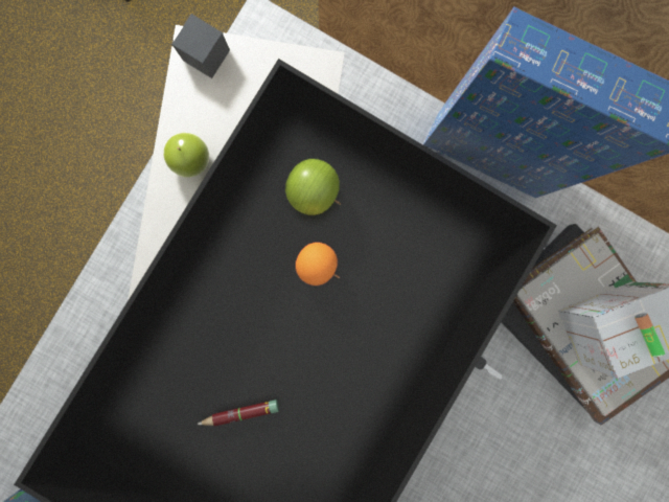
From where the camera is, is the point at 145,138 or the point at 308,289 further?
the point at 145,138

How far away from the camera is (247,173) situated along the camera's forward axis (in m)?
0.677

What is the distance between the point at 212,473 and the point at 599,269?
0.617 m

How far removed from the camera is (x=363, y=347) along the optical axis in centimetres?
67.0

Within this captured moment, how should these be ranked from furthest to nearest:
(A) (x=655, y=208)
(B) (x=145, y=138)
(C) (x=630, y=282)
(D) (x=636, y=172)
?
(B) (x=145, y=138) → (A) (x=655, y=208) → (D) (x=636, y=172) → (C) (x=630, y=282)

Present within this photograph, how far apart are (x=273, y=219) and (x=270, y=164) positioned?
0.265 ft

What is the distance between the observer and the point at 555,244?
66.2cm

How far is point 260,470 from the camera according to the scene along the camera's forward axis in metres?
0.661

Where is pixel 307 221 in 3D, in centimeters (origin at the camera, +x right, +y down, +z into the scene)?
(-3.9, -4.4, 67.6)

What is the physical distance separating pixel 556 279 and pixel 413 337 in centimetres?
21.3

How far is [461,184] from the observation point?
60.1cm

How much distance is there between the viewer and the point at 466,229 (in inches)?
26.73

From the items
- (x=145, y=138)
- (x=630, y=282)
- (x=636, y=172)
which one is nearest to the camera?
(x=630, y=282)

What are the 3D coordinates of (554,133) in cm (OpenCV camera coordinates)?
(22.9, -12.2, 47.7)

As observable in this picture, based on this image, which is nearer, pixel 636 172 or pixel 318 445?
pixel 318 445

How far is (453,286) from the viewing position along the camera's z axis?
2.216 feet

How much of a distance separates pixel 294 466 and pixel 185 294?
0.967 ft

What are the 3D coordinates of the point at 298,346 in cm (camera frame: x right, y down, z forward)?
(-5.3, 13.9, 66.8)

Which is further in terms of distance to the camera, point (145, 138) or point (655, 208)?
point (145, 138)

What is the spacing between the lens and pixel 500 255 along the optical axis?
2.215ft

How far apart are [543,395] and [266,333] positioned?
1.369 ft

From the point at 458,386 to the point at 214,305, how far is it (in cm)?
35.4

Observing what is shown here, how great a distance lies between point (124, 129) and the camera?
1.431 m
